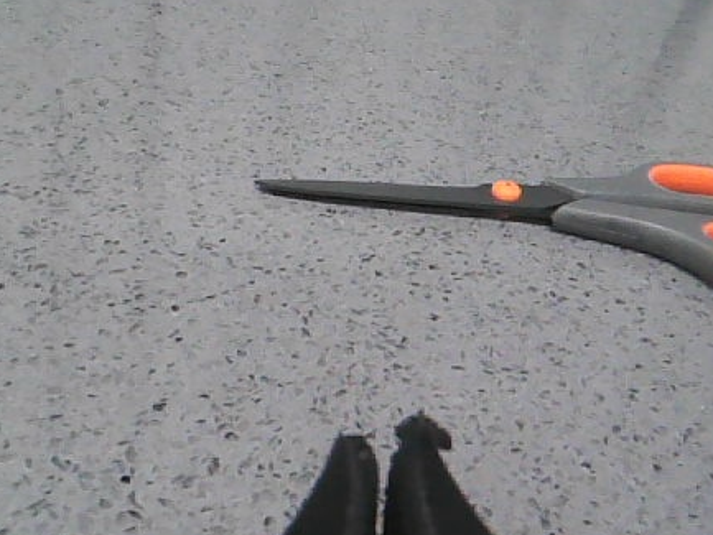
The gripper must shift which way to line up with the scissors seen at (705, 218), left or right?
Right
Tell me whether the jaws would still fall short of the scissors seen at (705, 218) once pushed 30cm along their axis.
No
